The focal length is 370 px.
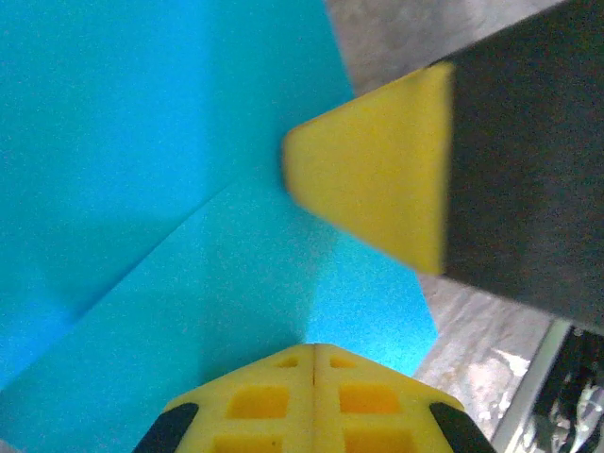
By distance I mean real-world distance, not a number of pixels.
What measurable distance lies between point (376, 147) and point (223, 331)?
0.052 metres

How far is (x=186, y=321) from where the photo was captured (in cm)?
7.8

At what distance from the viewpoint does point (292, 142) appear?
81 millimetres

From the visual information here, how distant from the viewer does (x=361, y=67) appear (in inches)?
3.93

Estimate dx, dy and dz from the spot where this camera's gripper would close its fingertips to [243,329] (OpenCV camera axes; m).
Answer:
(-0.016, -0.011, -0.006)

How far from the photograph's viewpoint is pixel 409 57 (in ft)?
0.369

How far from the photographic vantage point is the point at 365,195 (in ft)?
0.225

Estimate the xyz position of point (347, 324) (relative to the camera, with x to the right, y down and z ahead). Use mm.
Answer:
(12, 29, 112)

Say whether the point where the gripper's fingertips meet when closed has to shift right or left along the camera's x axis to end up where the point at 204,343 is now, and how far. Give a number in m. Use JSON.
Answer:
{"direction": "left", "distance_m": 0.024}

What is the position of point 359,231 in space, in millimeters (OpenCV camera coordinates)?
(10, 1, 72)

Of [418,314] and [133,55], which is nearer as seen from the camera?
[133,55]

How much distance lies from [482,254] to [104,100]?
6.8 cm

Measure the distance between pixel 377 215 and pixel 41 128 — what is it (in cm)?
5.7

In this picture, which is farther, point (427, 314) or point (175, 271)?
point (427, 314)

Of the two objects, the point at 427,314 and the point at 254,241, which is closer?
the point at 254,241

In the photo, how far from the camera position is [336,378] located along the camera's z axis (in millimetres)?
72

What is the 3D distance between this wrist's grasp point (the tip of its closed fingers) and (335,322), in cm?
1.8

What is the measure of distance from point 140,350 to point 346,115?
60 mm

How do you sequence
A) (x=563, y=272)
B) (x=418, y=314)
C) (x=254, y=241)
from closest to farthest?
(x=563, y=272), (x=254, y=241), (x=418, y=314)

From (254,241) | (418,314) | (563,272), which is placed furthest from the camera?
(418,314)

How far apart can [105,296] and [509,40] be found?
7.7 centimetres

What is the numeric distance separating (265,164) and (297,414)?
0.052 meters

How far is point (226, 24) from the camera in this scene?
7.3 cm

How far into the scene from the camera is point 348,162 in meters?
0.070

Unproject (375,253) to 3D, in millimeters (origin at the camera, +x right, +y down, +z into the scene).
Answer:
(21, 8, 115)

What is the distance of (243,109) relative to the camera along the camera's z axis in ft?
0.258

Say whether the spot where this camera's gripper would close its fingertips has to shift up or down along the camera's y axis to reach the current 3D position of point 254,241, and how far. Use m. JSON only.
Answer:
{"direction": "up", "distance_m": 0.032}
